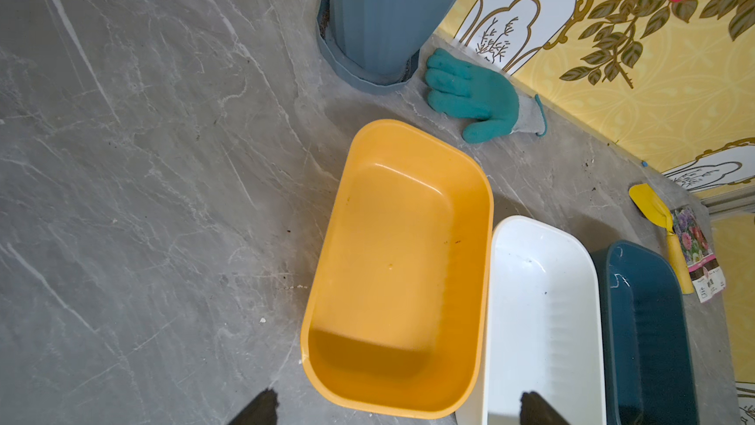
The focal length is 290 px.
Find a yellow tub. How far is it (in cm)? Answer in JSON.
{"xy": [393, 323], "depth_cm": 30.9}
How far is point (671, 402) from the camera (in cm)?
39.2
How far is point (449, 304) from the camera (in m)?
0.325
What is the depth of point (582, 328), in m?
0.356
